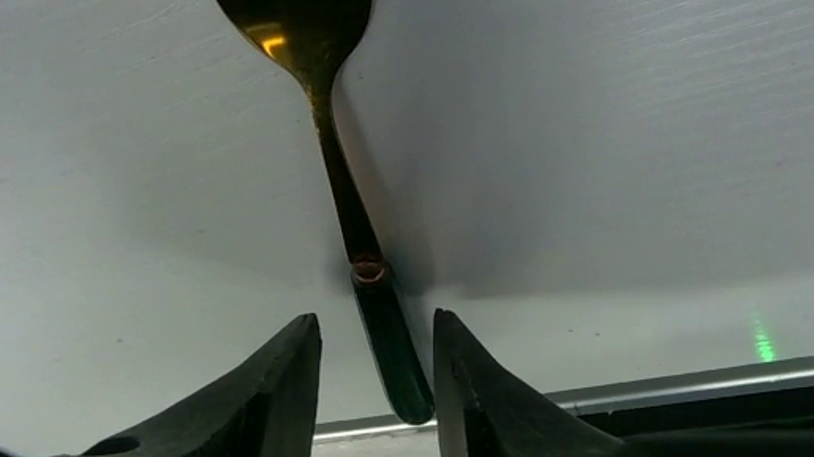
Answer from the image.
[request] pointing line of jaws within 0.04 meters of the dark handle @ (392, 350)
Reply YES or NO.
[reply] YES
